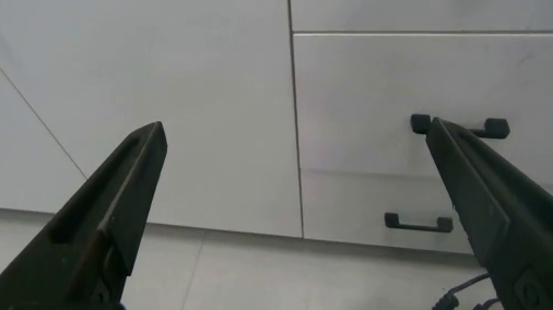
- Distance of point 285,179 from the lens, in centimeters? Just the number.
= 56.1
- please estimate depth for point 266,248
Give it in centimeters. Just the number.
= 79.6
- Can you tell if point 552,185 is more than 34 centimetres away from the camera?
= Yes.
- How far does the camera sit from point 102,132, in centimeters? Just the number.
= 53.1
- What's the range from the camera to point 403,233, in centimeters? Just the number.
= 62.6
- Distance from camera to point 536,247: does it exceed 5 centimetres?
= Yes.
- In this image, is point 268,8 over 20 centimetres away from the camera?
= Yes.
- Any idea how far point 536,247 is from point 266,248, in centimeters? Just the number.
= 74.3
